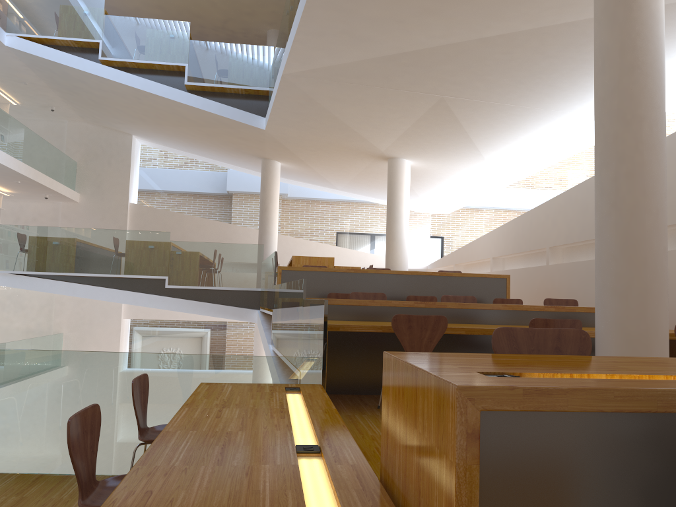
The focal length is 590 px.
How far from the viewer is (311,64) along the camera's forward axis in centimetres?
681

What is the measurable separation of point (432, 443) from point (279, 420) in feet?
4.59

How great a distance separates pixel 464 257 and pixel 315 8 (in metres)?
7.88

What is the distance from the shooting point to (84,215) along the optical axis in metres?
14.1

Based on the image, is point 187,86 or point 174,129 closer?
point 187,86

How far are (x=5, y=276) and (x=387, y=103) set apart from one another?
689 centimetres

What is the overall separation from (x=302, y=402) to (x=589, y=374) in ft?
6.58

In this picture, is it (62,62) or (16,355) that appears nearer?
(16,355)

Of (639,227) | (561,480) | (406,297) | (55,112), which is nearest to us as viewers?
(561,480)

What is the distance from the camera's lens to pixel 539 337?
86.9 inches

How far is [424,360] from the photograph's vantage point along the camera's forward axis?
1638 millimetres

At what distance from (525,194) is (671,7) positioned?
4939 mm

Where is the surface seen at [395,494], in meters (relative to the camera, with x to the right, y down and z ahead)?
(0.16, 0.68, 1.66)

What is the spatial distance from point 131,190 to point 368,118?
26.4ft

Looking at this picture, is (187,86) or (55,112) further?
(55,112)

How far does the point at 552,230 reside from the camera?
846cm

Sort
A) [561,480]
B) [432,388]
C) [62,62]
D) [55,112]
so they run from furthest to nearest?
[55,112], [62,62], [432,388], [561,480]

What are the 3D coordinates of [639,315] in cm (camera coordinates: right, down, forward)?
(185, 38, 360)

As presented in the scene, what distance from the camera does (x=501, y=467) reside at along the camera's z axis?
3.83 feet

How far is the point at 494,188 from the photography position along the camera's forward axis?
36.3ft

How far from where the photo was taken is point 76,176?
1417 centimetres

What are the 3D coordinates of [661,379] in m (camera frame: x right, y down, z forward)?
(0.75, 0.29, 1.36)

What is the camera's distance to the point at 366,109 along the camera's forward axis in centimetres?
825
